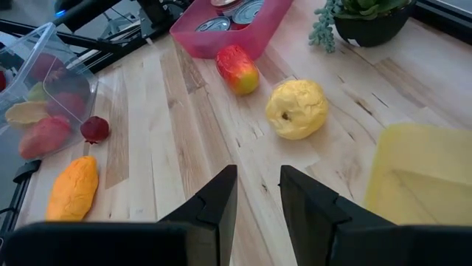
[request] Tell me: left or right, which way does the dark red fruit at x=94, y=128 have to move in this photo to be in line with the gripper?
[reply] right
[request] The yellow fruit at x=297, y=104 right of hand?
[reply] yes
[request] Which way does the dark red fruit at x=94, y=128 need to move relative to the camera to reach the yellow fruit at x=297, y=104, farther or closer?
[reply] closer
